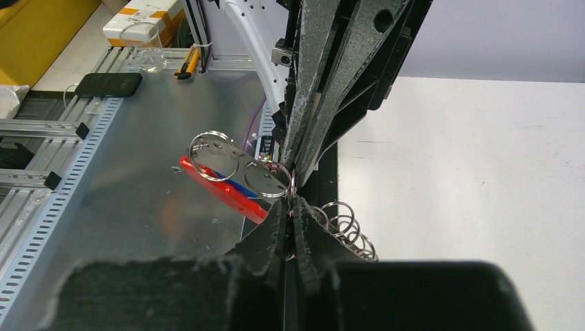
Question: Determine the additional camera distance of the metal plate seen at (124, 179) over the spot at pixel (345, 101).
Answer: by 42.2 cm

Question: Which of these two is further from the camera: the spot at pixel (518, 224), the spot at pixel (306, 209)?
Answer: That's the spot at pixel (518, 224).

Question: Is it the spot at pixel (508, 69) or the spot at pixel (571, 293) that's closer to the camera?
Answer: The spot at pixel (571, 293).

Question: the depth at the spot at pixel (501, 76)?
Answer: 71.4 cm.

